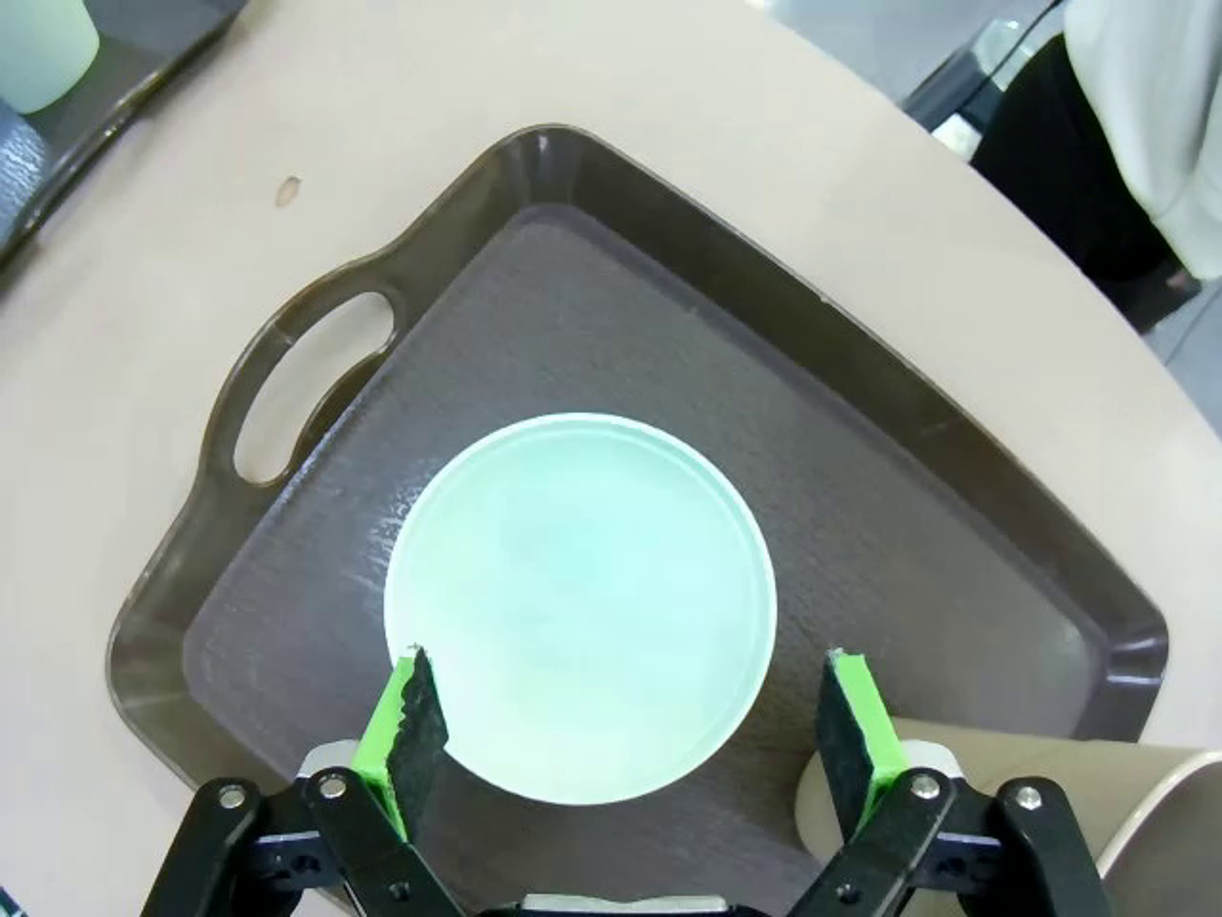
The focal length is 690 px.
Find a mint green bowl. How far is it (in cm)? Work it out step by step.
Position in the image: (583, 583)
Endpoints: (483, 440), (685, 773)
Apparent span = sqrt((685 - 483)^2 + (773 - 440)^2) = 389 px
Physical span: about 11.2 cm
Depth = focal length * physical span / apparent span = 690 * 11.2 / 389 = 19.9 cm
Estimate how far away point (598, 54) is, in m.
0.29
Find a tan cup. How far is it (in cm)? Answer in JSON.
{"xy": [1148, 803], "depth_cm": 9.7}
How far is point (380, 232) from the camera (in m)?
0.26
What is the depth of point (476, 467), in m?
0.19
